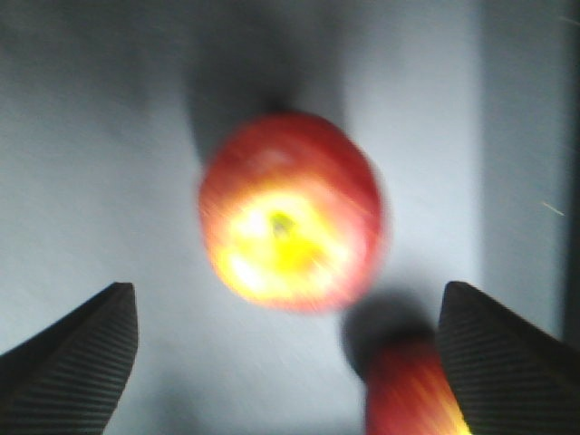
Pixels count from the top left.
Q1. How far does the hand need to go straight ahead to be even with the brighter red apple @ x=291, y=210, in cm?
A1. 3.2

